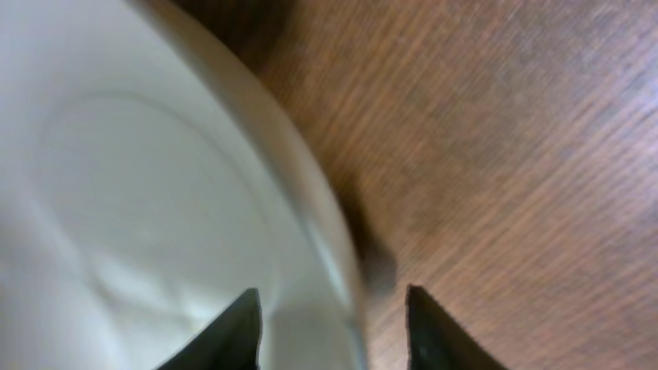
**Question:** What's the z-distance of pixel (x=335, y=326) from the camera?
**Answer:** 11.5 cm.

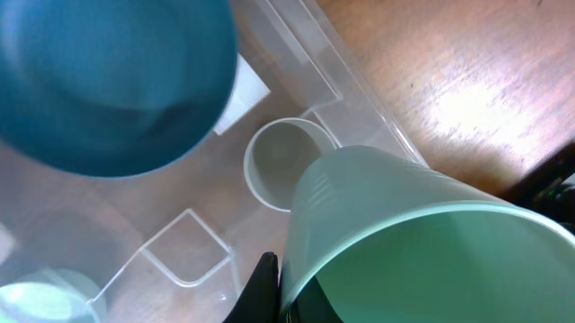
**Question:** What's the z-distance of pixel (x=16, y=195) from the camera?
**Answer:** 29.8 cm.

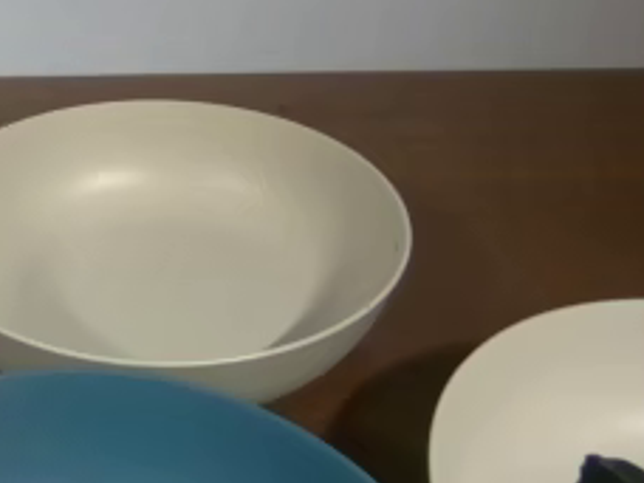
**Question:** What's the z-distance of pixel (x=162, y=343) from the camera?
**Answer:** 37.9 cm.

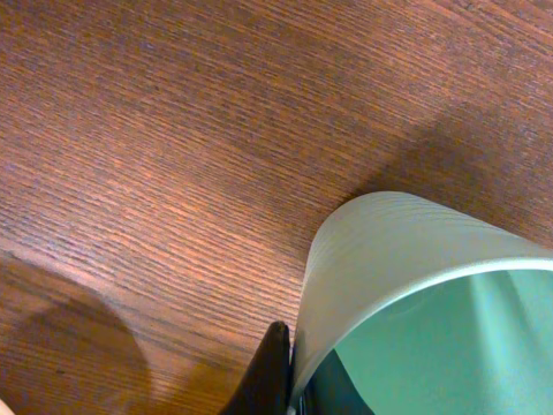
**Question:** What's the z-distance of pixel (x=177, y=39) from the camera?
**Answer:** 13.4 cm.

